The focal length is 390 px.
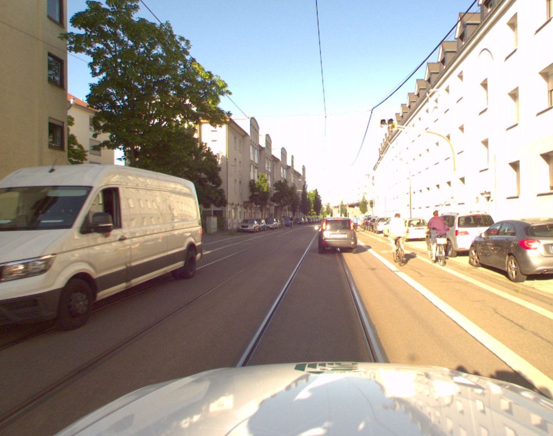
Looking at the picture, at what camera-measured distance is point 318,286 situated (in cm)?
845

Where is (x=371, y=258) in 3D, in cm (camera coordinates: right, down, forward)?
(350, 147, 1398)

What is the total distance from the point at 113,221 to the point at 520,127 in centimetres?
1563

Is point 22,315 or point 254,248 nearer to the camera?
point 22,315

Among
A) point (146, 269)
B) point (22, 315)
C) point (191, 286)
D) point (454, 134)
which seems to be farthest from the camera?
point (454, 134)

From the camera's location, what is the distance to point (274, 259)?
46.4 ft

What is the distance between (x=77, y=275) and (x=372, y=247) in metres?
15.5

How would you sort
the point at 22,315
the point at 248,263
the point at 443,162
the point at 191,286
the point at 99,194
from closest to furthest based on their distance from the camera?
the point at 22,315 < the point at 99,194 < the point at 191,286 < the point at 248,263 < the point at 443,162

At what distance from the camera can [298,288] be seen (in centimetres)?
833

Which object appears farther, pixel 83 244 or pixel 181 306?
pixel 181 306

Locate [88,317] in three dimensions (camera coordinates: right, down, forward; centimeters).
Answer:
(-275, 145, 614)

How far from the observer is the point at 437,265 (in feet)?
39.3

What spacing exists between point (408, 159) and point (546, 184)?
25407 mm

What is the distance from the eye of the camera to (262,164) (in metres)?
65.0

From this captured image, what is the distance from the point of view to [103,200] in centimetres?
671

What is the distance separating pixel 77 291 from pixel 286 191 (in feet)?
205

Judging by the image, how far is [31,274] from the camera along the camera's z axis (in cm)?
561

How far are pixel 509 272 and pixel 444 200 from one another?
17936 millimetres

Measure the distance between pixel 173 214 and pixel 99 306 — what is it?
352 centimetres

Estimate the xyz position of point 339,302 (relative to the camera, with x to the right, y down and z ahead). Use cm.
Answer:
(114, 149, 683)

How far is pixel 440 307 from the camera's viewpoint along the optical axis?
6.23m

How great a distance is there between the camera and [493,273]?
31.5 feet

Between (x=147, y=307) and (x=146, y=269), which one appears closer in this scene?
(x=147, y=307)
